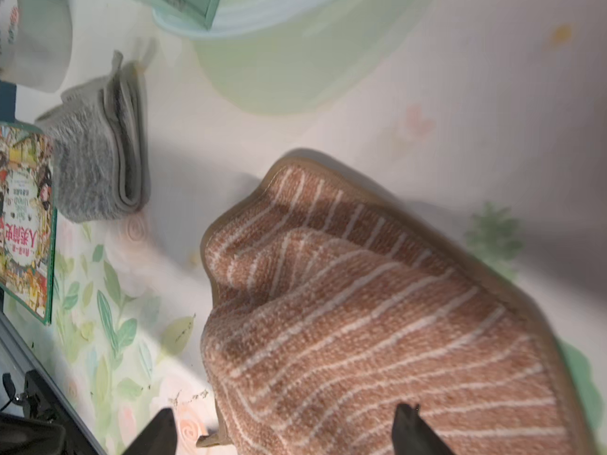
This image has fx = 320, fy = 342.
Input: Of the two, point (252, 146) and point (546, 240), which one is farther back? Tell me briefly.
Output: It's point (252, 146).
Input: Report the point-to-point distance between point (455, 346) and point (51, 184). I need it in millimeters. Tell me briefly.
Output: About 442 millimeters apart.
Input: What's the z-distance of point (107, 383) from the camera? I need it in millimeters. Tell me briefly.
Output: About 314 millimeters from the camera.
